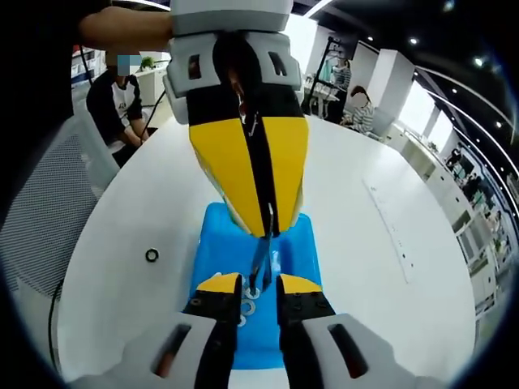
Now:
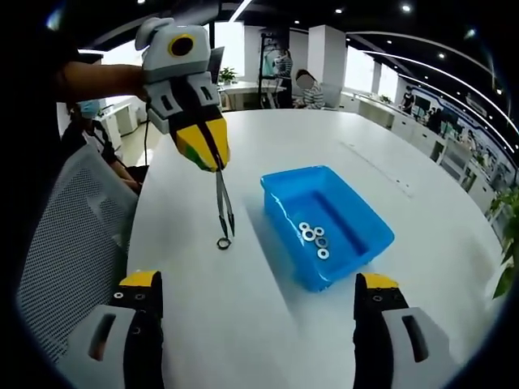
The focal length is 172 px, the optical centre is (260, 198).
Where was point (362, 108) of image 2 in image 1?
[408, 147]
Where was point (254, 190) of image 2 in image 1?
hidden
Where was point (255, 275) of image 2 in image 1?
[160, 301]
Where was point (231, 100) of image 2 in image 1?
hidden
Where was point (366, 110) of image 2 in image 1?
[410, 151]
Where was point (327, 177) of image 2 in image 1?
[301, 230]
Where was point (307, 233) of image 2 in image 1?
hidden
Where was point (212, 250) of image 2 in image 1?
[140, 257]
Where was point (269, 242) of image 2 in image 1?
[191, 277]
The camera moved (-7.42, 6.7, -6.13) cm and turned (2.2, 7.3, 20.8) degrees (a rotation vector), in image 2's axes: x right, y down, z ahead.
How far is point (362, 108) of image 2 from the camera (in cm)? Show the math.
Match in image 1: (408, 147)
Lens distortion: too large to triangulate
Depth by eye ≈ 232.3 cm
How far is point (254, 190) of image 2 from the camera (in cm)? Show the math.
Match in image 1: hidden, so can't triangulate
Depth by eye ≈ 30.3 cm
